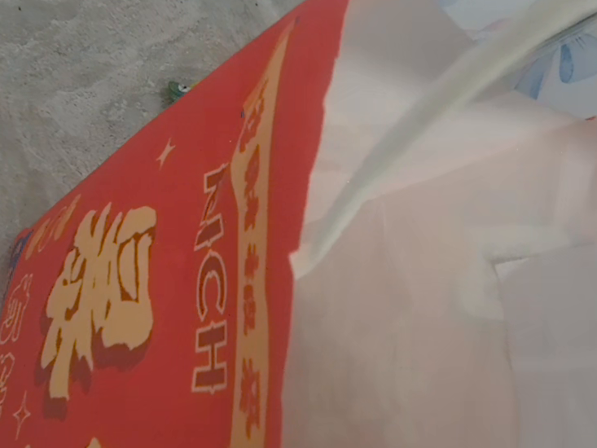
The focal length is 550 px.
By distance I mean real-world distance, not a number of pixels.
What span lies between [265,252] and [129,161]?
94mm

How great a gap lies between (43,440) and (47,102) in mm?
238

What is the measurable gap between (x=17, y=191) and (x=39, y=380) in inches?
6.74

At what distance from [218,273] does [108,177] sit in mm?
97

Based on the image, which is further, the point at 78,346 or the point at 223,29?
the point at 223,29

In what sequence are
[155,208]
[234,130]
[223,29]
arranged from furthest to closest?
[223,29] > [155,208] > [234,130]

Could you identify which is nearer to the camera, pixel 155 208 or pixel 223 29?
pixel 155 208

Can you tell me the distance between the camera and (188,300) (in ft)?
0.375

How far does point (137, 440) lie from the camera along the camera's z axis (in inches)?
4.63

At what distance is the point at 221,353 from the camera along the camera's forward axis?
0.327ft

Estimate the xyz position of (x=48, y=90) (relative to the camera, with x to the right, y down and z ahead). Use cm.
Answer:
(-16.4, -8.2, 34.3)

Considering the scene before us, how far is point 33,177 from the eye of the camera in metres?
0.325

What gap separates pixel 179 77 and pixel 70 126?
0.323ft

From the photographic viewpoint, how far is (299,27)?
11.3 centimetres

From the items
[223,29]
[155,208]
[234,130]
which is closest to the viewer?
[234,130]

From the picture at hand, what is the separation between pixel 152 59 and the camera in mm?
401

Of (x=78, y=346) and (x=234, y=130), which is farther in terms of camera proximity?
(x=78, y=346)

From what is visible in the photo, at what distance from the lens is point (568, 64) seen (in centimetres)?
73.7

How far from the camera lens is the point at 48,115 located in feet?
1.115

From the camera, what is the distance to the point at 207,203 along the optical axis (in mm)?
118

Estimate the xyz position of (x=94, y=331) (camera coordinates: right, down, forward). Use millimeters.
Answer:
(-57, 27, 153)

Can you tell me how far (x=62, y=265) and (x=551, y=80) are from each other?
0.730m

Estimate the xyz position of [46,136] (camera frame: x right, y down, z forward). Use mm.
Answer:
(-161, -53, 336)
